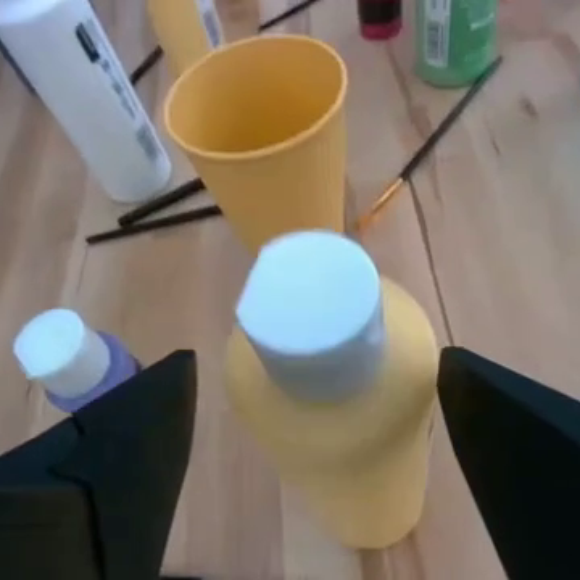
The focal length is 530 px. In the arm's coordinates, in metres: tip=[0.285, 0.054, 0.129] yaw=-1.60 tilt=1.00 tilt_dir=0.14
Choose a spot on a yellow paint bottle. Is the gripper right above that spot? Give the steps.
Yellow paint bottle: pixel (332, 347)
Where the gripper would land: (331, 372)
Gap right in the picture ≈ 0.004 m
Gap up in the picture ≈ -0.007 m, ignoring height (the point only appears above the landing spot because of the viewpoint)
Picture right, in the arm's axes = (cos(yaw), sin(yaw)) = (cos(-1.60), sin(-1.60)) = (-0.029, -1.000)
Picture up, in the arm's axes = (-sin(yaw), cos(yaw)) = (1.000, -0.029)
Move = gap right · picture right + gap up · picture up = 0.004 · (-0.029, -1.000) + (-0.007) · (1.000, -0.029) = (-0.007, -0.004) m
Goal = tip + move = (0.285, 0.054) + (-0.007, -0.004) = (0.278, 0.050) m
Distance to move = √((-0.007)² + (-0.004)²) = 0.008 m
Lined up (within 0.02 m)? 0.008 < 0.02, so yes
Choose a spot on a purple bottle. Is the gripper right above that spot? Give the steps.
Purple bottle: pixel (74, 360)
Where the gripper would land: (331, 372)
Gap right in the picture ≈ -0.095 m
Gap up in the picture ≈ 0.033 m
Picture right, in the arm's axes = (cos(yaw), sin(yaw)) = (cos(-1.60), sin(-1.60)) = (-0.029, -1.000)
Picture up, in the arm's axes = (-sin(yaw), cos(yaw)) = (1.000, -0.029)
Move = gap right · picture right + gap up · picture up = -0.095 · (-0.029, -1.000) + 0.033 · (1.000, -0.029) = (0.036, 0.094) m
Goal = tip + move = (0.285, 0.054) + (0.036, 0.094) = (0.321, 0.148) m
Distance to move = √(0.036² + 0.094²) = 0.101 m
Lined up (within 0.02 m)? 0.101 ≥ 0.02, so no
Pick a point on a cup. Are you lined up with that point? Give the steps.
Cup: pixel (256, 99)
Where the gripper would land: (331, 372)
Gap right in the picture ≈ -0.038 m
Gap up in the picture ≈ 0.180 m
Picture right, in the arm's axes = (cos(yaw), sin(yaw)) = (cos(-1.60), sin(-1.60)) = (-0.029, -1.000)
Picture up, in the arm's axes = (-sin(yaw), cos(yaw)) = (1.000, -0.029)
Move = gap right · picture right + gap up · picture up = -0.038 · (-0.029, -1.000) + 0.180 · (1.000, -0.029) = (0.181, 0.033) m
Goal = tip + move = (0.285, 0.054) + (0.181, 0.033) = (0.466, 0.087) m
Distance to move = √(0.181² + 0.033²) = 0.184 m
Lined up (within 0.02 m)? 0.184 ≥ 0.02, so no
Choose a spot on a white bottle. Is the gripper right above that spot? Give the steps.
White bottle: pixel (49, 31)
Where the gripper would land: (331, 372)
Gap right in the picture ≈ -0.131 m
Gap up in the picture ≈ 0.200 m
Picture right, in the arm's axes = (cos(yaw), sin(yaw)) = (cos(-1.60), sin(-1.60)) = (-0.029, -1.000)
Picture up, in the arm's axes = (-sin(yaw), cos(yaw)) = (1.000, -0.029)
Move = gap right · picture right + gap up · picture up = -0.131 · (-0.029, -1.000) + 0.200 · (1.000, -0.029) = (0.204, 0.125) m
Goal = tip + move = (0.285, 0.054) + (0.204, 0.125) = (0.489, 0.179) m
Distance to move = √(0.204² + 0.125²) = 0.239 m
Lined up (within 0.02 m)? 0.239 ≥ 0.02, so no
